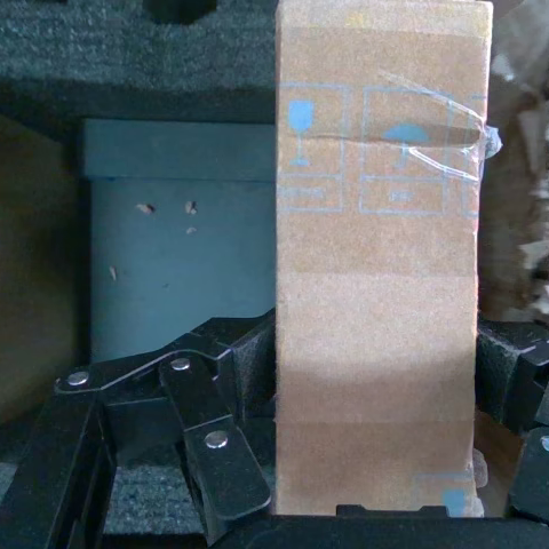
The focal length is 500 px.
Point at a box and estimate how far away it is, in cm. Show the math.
Pixel: (383, 60)
Endpoints: (277, 257), (474, 257)
Apparent span = 474 − 277 = 197 px
Actual span ≈ 5.0 cm
Distance = focal length × actual span ÷ apparent span = 500 × 5.0 ÷ 197 = 12.7 cm
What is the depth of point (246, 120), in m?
0.339
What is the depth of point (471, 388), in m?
0.130
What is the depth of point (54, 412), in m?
0.093
